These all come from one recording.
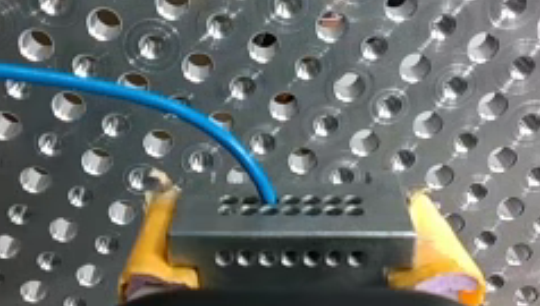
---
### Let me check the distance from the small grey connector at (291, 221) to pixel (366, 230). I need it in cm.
1.3

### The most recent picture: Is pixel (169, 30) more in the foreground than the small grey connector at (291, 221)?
No

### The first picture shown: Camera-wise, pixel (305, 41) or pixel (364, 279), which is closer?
pixel (364, 279)

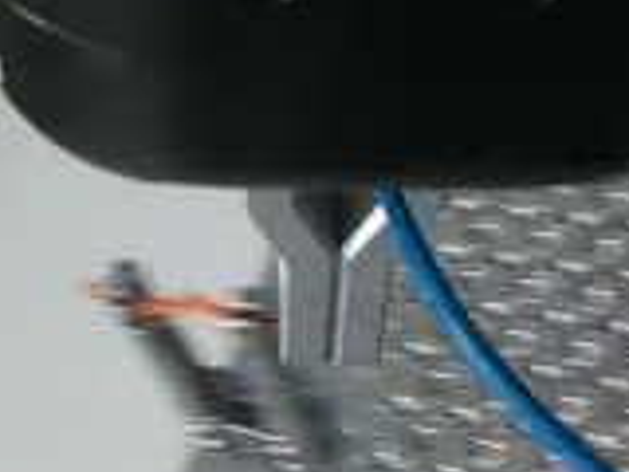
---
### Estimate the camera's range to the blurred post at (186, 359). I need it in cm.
22.9

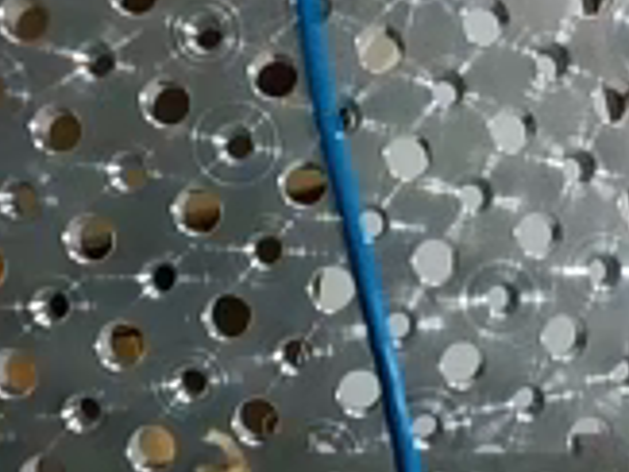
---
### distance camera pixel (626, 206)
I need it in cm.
21.6

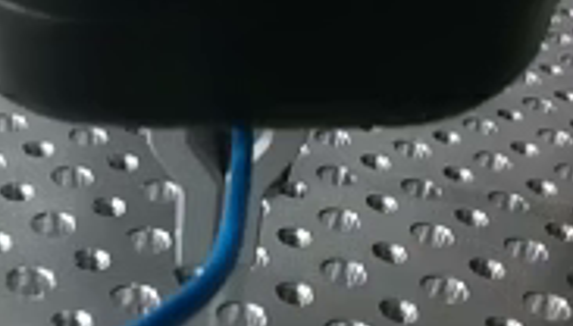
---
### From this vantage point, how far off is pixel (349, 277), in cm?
19.7

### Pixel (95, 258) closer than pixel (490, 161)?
Yes

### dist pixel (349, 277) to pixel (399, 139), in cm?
6.5

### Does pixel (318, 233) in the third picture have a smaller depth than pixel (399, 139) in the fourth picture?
Yes

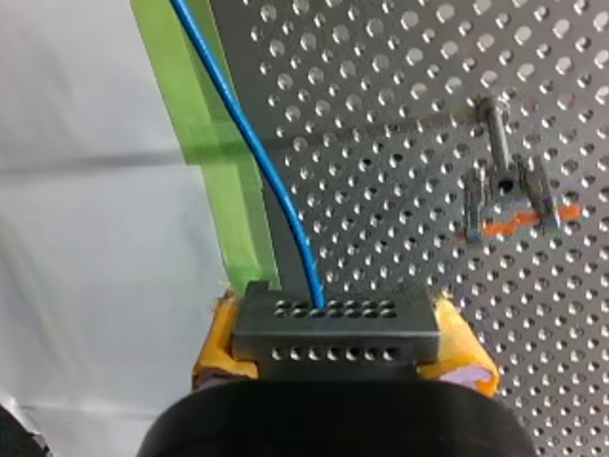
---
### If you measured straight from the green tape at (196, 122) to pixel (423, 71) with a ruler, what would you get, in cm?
15.0

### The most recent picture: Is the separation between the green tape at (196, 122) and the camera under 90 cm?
Yes

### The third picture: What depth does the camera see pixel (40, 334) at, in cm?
21.6

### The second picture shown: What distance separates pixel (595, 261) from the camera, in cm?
39.3

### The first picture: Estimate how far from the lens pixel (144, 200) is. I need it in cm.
21.8

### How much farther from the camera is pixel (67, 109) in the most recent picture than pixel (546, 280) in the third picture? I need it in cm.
19.4

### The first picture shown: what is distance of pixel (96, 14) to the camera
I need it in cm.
18.8

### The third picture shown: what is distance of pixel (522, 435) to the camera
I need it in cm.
21.3

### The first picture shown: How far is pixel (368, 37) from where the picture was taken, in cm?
19.3

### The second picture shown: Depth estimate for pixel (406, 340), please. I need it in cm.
39.0

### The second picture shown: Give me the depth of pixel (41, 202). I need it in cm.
47.9

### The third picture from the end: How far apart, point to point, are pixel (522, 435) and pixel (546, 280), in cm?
2.9

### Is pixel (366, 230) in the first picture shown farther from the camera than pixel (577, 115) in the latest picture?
No

